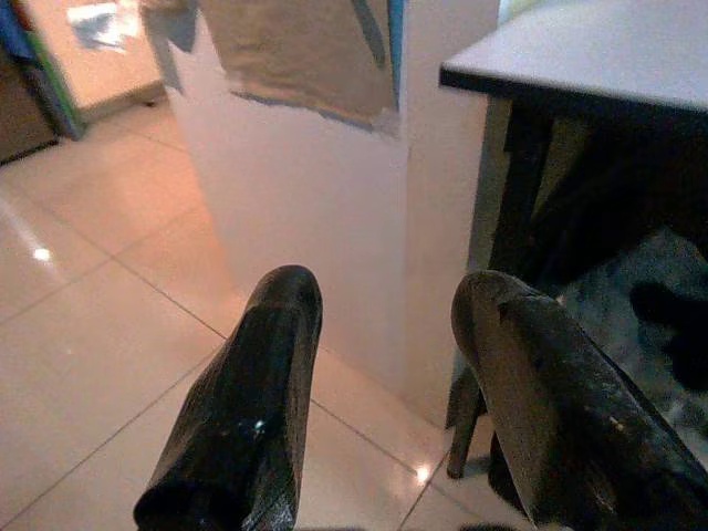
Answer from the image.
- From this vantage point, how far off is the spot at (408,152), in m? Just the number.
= 0.475
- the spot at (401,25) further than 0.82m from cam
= No.
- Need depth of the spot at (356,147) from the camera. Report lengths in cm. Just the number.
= 52.7
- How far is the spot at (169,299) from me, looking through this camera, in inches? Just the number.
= 44.7
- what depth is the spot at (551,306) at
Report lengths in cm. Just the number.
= 7.8
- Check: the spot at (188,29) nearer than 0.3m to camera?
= No.
